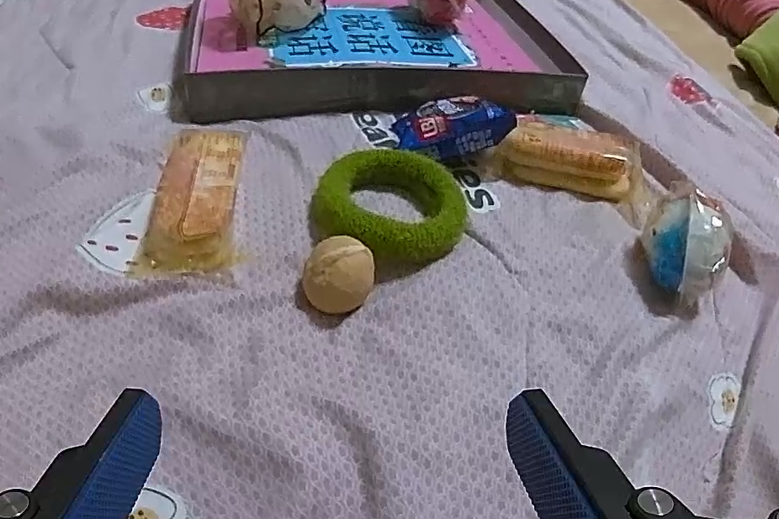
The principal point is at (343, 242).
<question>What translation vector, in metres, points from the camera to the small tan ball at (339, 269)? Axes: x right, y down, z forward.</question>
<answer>(0.000, 0.006, 0.217)</answer>
